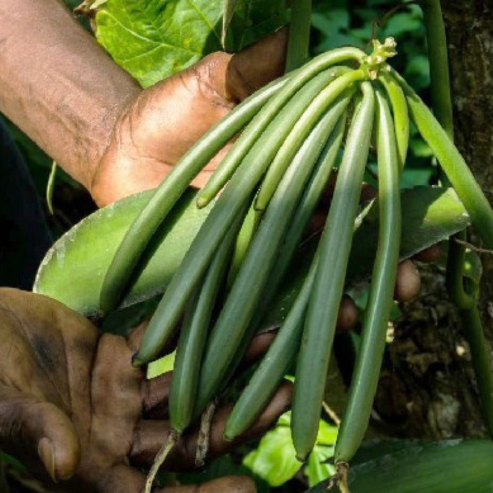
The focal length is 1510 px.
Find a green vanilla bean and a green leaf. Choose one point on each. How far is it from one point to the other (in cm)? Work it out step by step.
Green vanilla bean: at (330, 280), depth ~ 62.4 cm
Green leaf: at (184, 222), depth ~ 68.6 cm
Gap across the image ~ 6.7 cm
Depth gap = 68.6 - 62.4 = 6.2 cm
Distance = sqrt(gap across the image**2 + depth gap**2) = sqrt(6.7**2 + 6.2**2) = 9.1 cm
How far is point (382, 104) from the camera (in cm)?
65.8
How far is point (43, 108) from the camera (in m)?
0.857
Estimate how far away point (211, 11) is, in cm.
82.6
